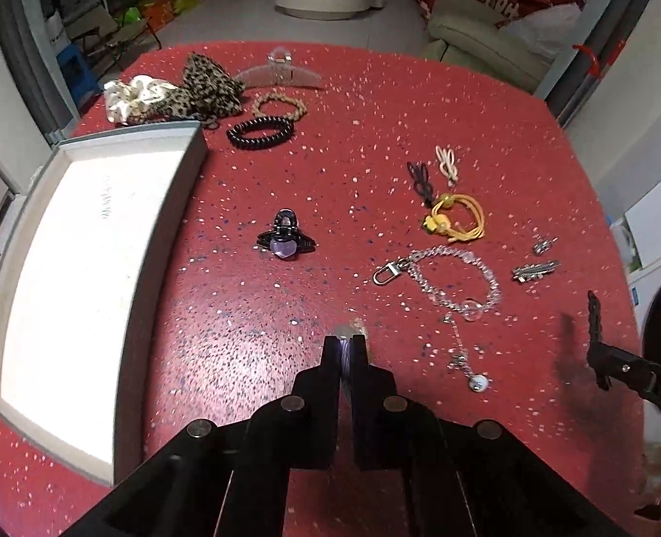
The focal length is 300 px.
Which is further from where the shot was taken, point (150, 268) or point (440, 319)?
point (440, 319)

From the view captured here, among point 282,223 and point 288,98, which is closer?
point 282,223

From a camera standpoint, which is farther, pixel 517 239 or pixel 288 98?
pixel 288 98

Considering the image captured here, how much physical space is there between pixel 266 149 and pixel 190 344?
0.612 feet

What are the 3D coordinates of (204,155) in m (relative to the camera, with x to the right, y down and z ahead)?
(-0.120, -0.106, 0.252)

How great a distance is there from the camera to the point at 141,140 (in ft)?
0.775

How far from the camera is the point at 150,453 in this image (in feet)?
0.490

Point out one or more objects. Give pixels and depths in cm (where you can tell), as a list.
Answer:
- crystal chain (449, 280)
- purple heart (284, 247): 20.9 cm
- yellow hair tie (457, 225)
- black coil tie (260, 130)

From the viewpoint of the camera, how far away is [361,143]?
28.0cm

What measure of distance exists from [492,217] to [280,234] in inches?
7.88

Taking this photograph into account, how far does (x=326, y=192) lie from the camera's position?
0.249 meters

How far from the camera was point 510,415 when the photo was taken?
0.181 meters

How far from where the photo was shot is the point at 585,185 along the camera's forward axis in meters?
0.311

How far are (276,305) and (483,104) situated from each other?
0.400m

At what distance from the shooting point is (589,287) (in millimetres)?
238

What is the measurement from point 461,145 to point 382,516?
363 millimetres

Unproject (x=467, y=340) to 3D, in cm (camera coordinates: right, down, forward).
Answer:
(10.3, 5.5, 20.5)

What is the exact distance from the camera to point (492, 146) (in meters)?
0.308
